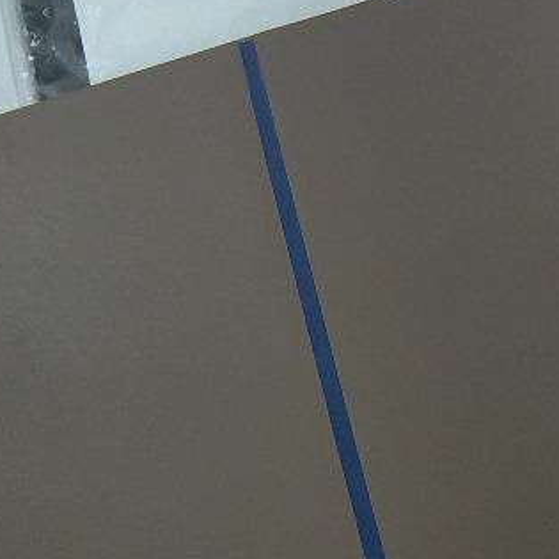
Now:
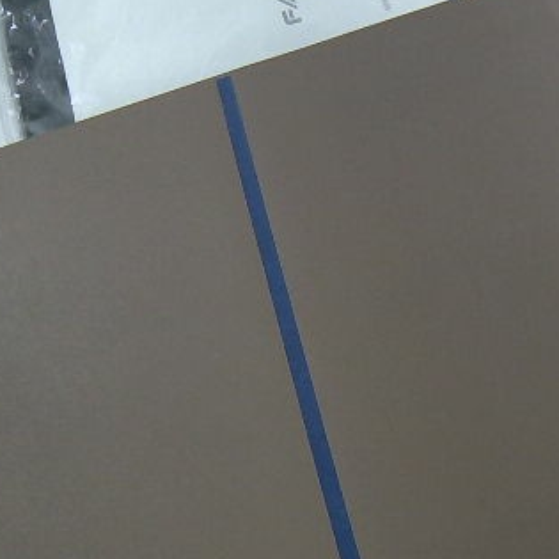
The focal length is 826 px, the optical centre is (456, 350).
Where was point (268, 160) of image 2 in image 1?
[291, 128]
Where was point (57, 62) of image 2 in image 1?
[73, 24]
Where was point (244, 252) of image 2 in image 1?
[265, 222]
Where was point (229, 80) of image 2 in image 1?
[252, 45]
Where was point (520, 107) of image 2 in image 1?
[553, 78]
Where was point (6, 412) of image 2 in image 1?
[19, 381]
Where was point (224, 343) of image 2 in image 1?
[244, 315]
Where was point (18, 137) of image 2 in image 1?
[32, 100]
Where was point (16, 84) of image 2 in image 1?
[30, 45]
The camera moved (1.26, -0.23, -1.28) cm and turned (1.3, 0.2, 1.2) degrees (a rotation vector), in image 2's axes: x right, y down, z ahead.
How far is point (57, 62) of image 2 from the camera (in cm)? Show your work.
Match in image 1: (73, 24)
Lens distortion: small
Without the rotation = (73, 24) rotated by (-1.3, -0.2, -1.2) degrees = (66, 53)
Disparity in x = 66 - 57 = 9 px, too small to triangulate
Depth by eye: about 65.7 cm
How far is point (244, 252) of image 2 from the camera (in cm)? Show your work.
Match in image 1: (265, 222)
Lens distortion: small
Without the rotation = (265, 222) rotated by (-1.3, -0.2, -1.2) degrees = (260, 245)
Disparity in x = 260 - 244 = 16 px
Pixels from centre = 260 - 456 = -196 px
Depth = (focal length * move right - pixels from centre * move ahead) / disparity = (826 * 1.26 - (-196) * (-1.28)) / 16 = (1040.76 - 250.88) / 16 = 789.88 / 16 = 49.4 cm
